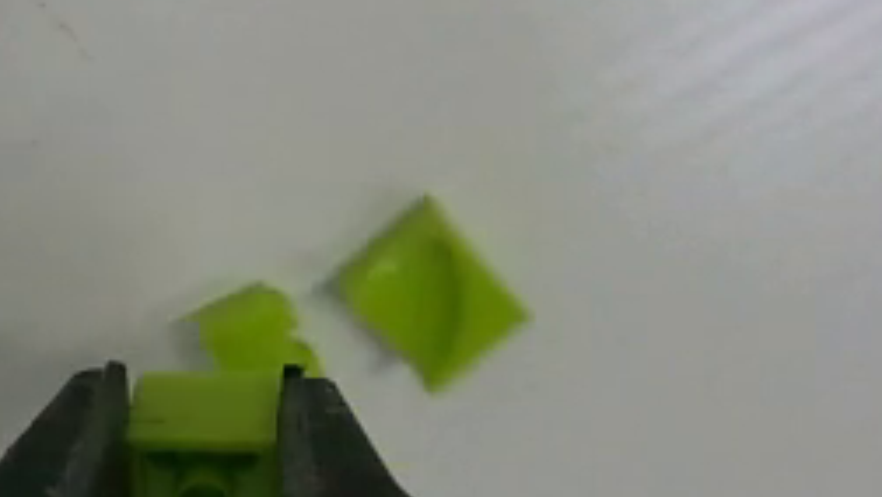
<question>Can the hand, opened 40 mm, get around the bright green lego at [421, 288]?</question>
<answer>yes</answer>
